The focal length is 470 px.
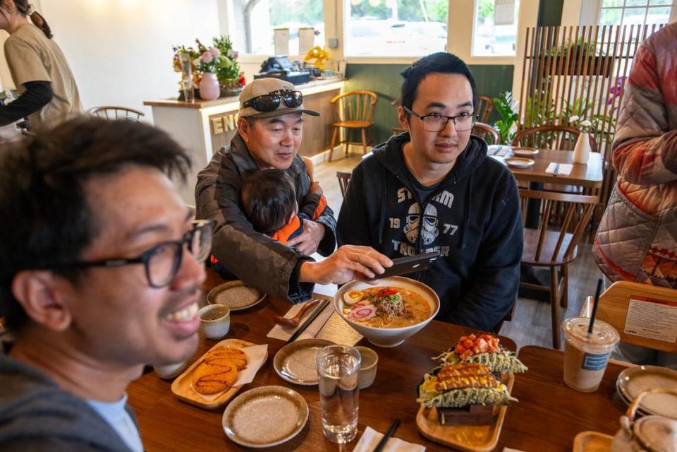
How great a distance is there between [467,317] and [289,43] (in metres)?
6.40

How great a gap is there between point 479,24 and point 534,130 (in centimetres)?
251

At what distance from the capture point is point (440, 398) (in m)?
0.95

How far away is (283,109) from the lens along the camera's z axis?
5.77 feet

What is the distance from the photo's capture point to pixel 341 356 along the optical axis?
3.35 ft

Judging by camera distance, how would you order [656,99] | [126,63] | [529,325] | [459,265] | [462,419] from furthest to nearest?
[126,63]
[529,325]
[459,265]
[656,99]
[462,419]

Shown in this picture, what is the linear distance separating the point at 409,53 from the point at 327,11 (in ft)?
4.27

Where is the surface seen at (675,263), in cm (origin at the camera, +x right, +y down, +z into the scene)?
(98, 11, 136)

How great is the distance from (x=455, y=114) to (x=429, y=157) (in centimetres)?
17

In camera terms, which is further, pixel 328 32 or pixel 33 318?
pixel 328 32

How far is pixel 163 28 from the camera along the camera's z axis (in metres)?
6.49

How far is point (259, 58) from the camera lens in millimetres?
7453

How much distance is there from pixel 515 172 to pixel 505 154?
0.45 meters

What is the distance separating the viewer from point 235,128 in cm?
470

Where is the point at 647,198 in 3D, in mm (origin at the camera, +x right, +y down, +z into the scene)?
(930, -82, 1406)

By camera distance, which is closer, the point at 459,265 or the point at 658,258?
the point at 658,258

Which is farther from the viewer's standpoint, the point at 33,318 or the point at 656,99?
the point at 656,99

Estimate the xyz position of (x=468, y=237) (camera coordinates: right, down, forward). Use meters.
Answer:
(0.46, 0.04, 1.66)

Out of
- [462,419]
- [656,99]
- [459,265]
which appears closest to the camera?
[462,419]

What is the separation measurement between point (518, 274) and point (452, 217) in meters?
0.33

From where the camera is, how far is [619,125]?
57.9 inches

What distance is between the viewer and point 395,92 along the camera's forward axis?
21.4 ft

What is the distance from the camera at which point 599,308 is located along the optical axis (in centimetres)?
125
